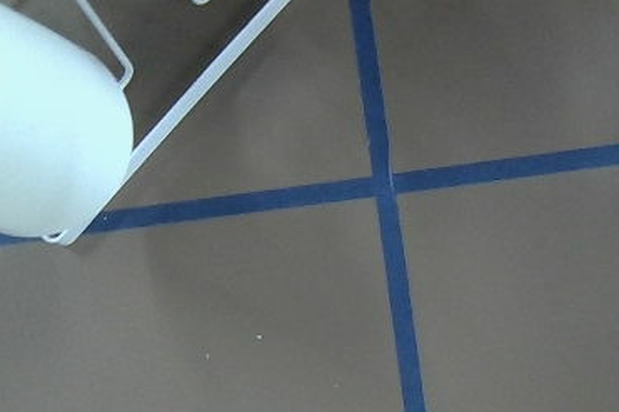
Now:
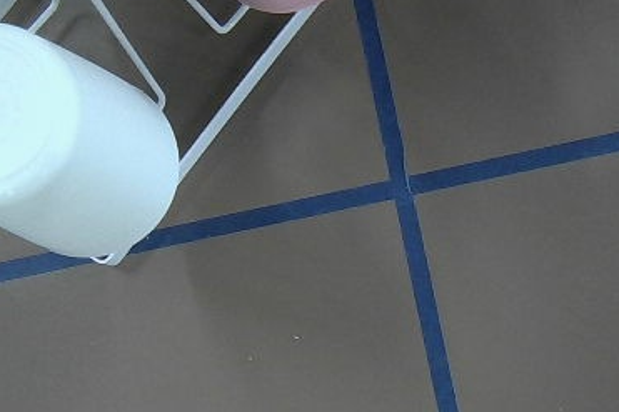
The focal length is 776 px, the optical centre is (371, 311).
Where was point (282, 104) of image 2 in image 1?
[262, 85]
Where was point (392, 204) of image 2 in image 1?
[373, 202]
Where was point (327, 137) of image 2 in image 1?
[308, 125]
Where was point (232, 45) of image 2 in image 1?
[210, 19]
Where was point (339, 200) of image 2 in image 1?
[315, 195]
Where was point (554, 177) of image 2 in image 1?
[549, 187]
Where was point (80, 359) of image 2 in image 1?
[23, 345]
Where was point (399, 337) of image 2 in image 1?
[369, 347]
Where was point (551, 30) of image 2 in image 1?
[558, 28]
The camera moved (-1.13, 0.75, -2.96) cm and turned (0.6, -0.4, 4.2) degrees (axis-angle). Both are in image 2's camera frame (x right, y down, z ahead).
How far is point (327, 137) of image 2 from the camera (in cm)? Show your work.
Same point in image 1: (308, 125)
Lens distortion: small
Corrected for the turn = (308, 125) rotated by (-0.6, 0.4, -4.2) degrees = (300, 139)
Shift in x = 300 - 327 = -27 px
Pixels from centre = 300 - 371 = -71 px
Depth = (focal length × move right - pixels from centre × move ahead) / shift = (776 × (-1.13) - (-71) × (-2.96)) / (-27) = (-876.88 - 210.16) / (-27) = -1087.04 / (-27) = 40.3 cm
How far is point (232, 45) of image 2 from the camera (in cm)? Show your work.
Same point in image 1: (210, 19)
Lens distortion: small
Corrected for the turn = (210, 19) rotated by (-0.6, 0.4, -4.2) degrees = (196, 41)
Shift in x = 196 - 232 = -36 px
Pixels from centre = 196 - 371 = -175 px
Depth = (focal length × move right - pixels from centre × move ahead) / shift = (776 × (-1.13) - (-175) × (-2.96)) / (-36) = (-876.88 - 518) / (-36) = -1394.88 / (-36) = 38.7 cm
